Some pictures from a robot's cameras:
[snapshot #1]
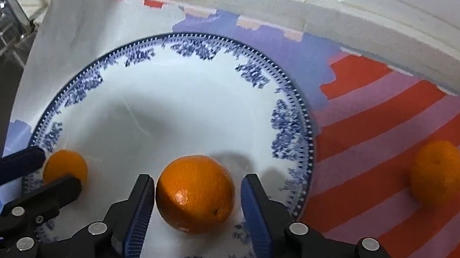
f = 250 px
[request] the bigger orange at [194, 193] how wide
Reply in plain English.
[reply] I'd put it at 3.7 centimetres.
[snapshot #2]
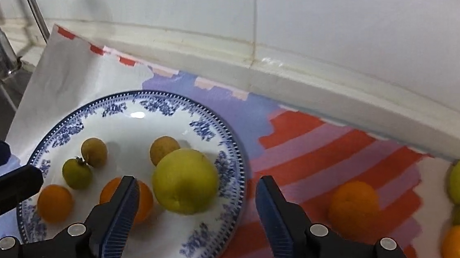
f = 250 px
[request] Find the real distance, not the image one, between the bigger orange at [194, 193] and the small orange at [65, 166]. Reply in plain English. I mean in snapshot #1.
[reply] Looks like 9.6 centimetres.
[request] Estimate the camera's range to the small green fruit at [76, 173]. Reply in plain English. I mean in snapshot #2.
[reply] It's 20.3 centimetres away.
